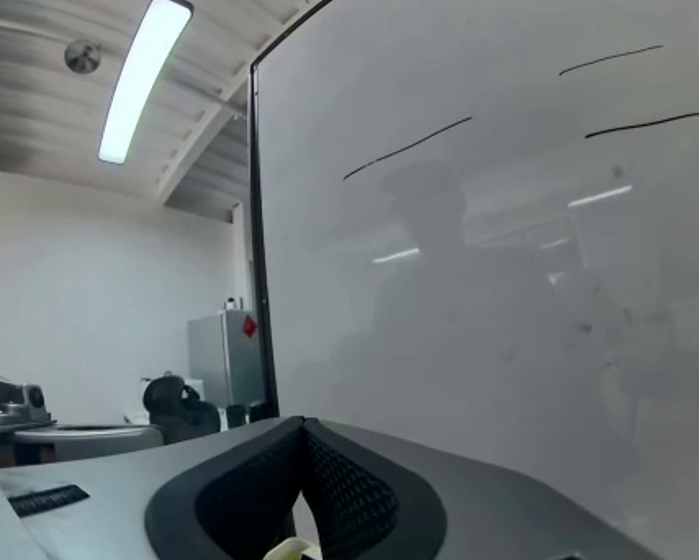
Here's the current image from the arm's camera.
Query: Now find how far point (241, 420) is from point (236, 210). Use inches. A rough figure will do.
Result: ~108 in
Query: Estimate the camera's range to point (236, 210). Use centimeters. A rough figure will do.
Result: Roughly 311 cm.
